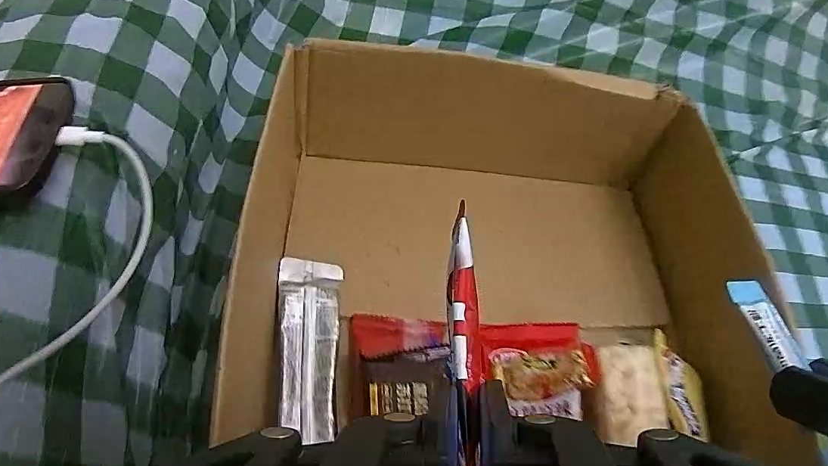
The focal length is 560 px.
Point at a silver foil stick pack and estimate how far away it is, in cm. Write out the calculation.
Location: (308, 347)
Edges: (278, 350), (338, 351)
Span in the image = sqrt((338 - 278)**2 + (351 - 350)**2) = 60 px
Actual span ~ 3.3 cm
Depth = focal length * actual span / span in the image = 560 * 3.3 / 60 = 30.8 cm
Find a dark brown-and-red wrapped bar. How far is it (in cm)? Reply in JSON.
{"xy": [399, 368], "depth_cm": 29.2}
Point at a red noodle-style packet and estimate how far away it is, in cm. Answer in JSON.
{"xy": [538, 368], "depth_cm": 31.0}
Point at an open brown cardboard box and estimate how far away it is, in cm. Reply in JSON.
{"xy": [706, 234], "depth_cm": 34.6}
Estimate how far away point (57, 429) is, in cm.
18.3
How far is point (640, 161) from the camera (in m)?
0.42
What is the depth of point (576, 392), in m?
0.31
